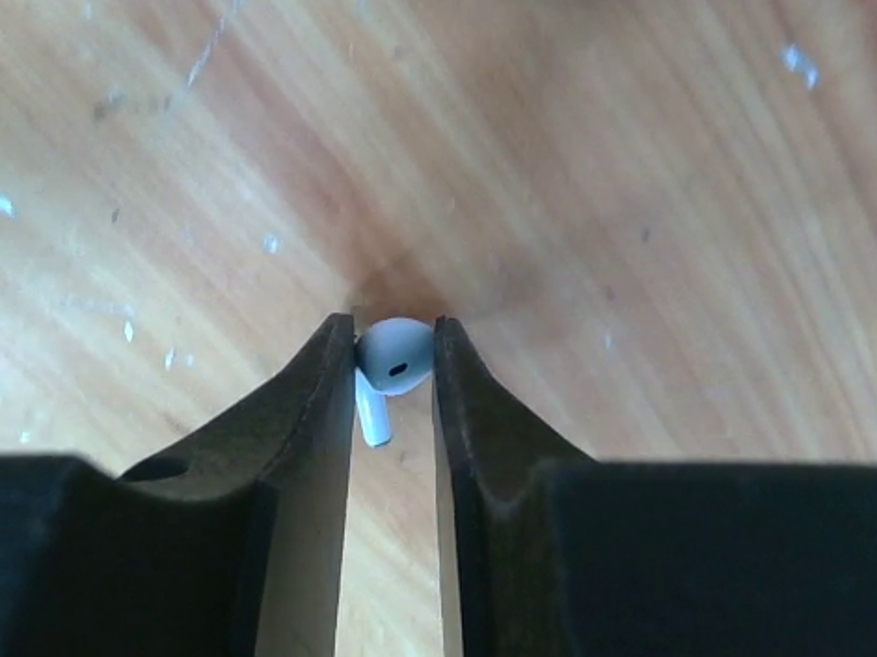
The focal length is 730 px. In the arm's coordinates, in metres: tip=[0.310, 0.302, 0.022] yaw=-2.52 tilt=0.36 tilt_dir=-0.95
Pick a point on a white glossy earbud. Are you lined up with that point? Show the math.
White glossy earbud: pixel (391, 348)
Going straight down, the gripper lands at: (395, 336)
Error right in the image ≈ -0.001 m
Error up in the image ≈ 0.000 m
Image right, in the arm's axes = (cos(yaw), sin(yaw)) = (cos(-2.52), sin(-2.52)) = (-0.813, -0.582)
Image up, in the arm's axes = (-sin(yaw), cos(yaw)) = (0.582, -0.813)
Move = error right × image right + error up × image up = -0.001 × (-0.813, -0.582) + 0.000 × (0.582, -0.813) = (0.001, 0.001) m
Target = tip + move = (0.310, 0.302) + (0.001, 0.001) = (0.311, 0.303) m
Length of the move = √(0.001² + 0.001²) = 0.001 m
Lined up (within 0.02 m)? 0.001 < 0.02, so yes
